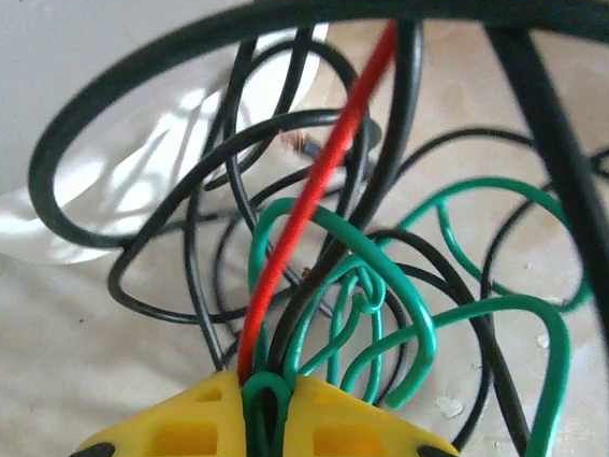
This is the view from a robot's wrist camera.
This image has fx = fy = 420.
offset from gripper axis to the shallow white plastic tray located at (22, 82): 9.8cm to the left and 5.7cm up
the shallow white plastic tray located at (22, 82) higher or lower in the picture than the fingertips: higher
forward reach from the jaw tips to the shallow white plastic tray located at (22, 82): 11.1cm
